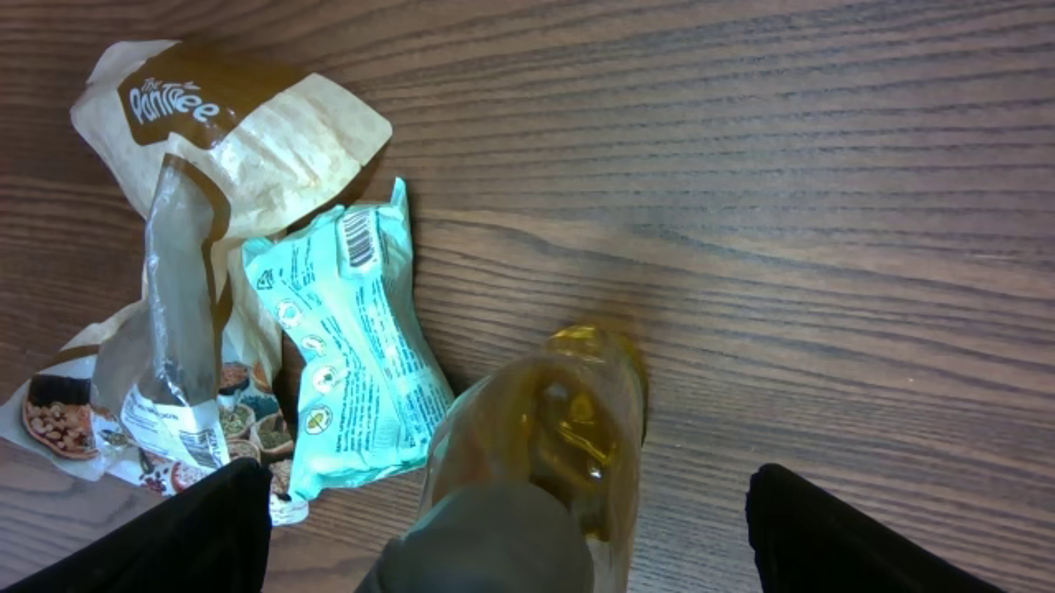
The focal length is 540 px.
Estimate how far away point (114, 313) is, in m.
0.255
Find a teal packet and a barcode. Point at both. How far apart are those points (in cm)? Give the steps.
Teal packet: pixel (332, 279), depth ≈ 21.3 cm
Barcode: pixel (356, 223), depth ≈ 22.1 cm
Gap in the image plane ≈ 2.5 cm
Depth gap = 22.1 − 21.3 = 0.8 cm
Straight-line distance = √(gap in the image plane² + depth gap²) = √(2.5² + 0.8²) = 2.6 cm
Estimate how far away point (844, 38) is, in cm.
20.1
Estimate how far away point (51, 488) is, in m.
0.294
